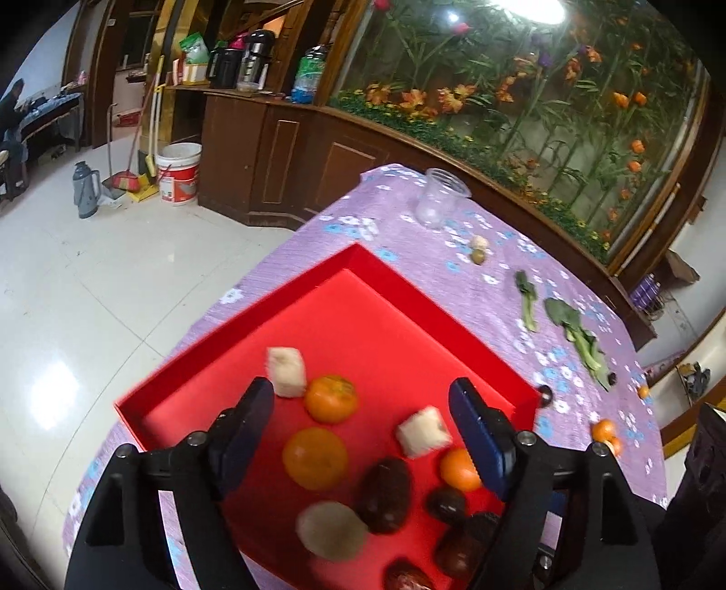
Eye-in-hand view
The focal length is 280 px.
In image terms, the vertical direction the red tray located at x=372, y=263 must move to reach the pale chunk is down.
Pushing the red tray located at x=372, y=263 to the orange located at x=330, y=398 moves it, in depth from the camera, closer
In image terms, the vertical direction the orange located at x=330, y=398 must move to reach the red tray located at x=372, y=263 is up.
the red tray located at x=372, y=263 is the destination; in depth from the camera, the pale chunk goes farther
